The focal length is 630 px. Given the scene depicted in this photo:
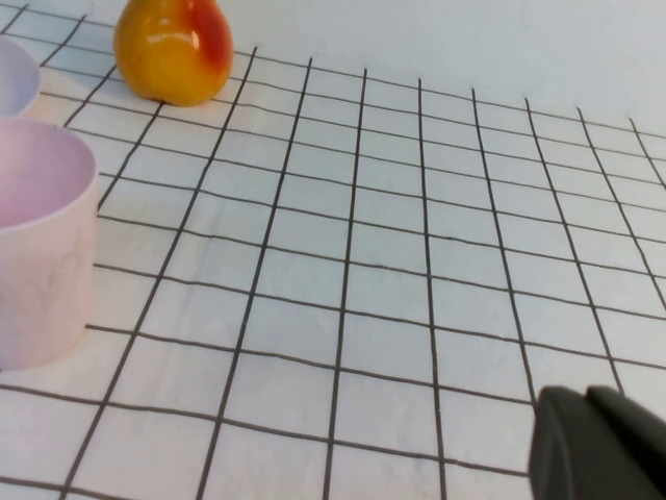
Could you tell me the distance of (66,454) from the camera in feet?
0.814

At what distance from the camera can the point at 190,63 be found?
1.386 ft

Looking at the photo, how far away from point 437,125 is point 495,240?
0.443ft

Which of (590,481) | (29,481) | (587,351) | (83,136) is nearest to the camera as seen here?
(590,481)

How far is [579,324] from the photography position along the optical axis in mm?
361

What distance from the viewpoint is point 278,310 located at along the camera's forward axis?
12.75 inches

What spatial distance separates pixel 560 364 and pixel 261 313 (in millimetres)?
160

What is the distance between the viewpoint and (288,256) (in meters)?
0.356

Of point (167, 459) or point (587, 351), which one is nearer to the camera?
point (167, 459)

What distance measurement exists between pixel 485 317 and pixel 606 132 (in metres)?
0.280

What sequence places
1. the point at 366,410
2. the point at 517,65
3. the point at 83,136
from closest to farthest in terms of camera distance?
1. the point at 366,410
2. the point at 83,136
3. the point at 517,65

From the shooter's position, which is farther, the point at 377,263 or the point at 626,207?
the point at 626,207

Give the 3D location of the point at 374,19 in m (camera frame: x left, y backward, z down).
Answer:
(-0.041, -0.520, -0.196)

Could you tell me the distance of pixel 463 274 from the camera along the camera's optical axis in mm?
374

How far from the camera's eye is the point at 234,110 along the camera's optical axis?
461mm

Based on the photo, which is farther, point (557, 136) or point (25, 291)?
point (557, 136)

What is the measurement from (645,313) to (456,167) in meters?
0.160

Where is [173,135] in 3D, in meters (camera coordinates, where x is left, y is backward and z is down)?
(0.101, -0.421, -0.081)

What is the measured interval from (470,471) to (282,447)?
84mm

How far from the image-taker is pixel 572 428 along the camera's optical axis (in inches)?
3.76

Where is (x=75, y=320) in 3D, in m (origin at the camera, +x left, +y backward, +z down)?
(0.110, -0.280, 0.028)

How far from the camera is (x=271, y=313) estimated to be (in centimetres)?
32.2

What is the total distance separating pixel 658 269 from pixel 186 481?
328 millimetres
